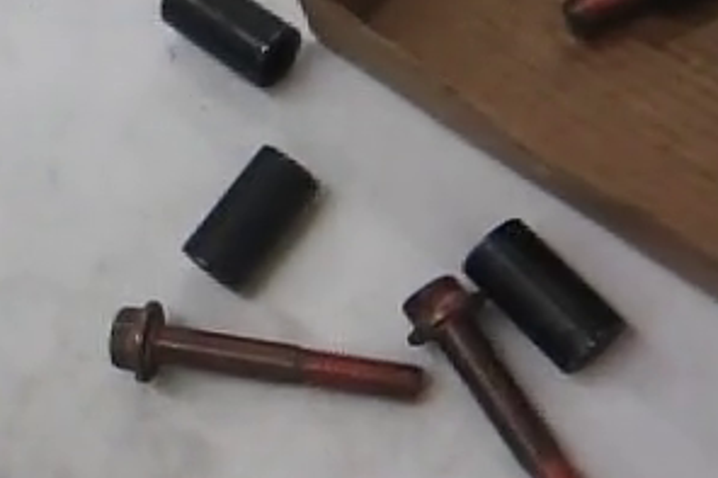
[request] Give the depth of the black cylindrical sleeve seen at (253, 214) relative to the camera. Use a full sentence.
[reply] The distance between the lens and the black cylindrical sleeve seen at (253, 214) is 28.1 cm.
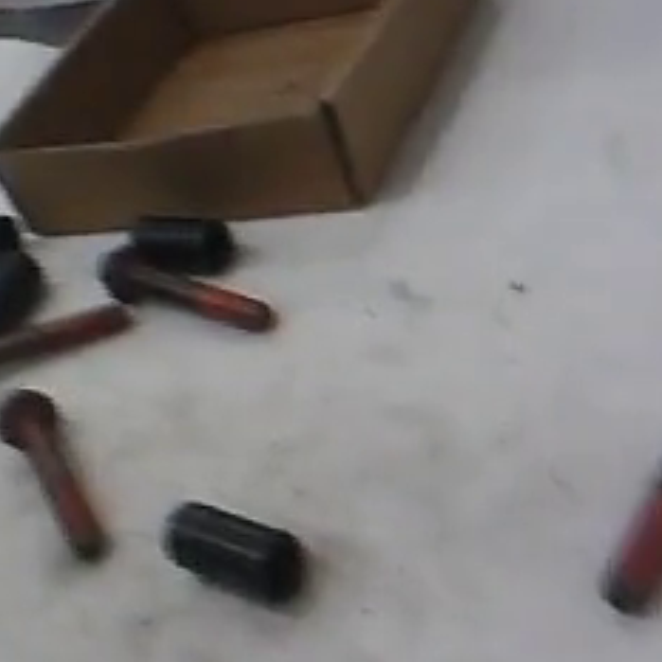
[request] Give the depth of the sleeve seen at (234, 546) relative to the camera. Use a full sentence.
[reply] The distance between the lens and the sleeve seen at (234, 546) is 34.5 cm.
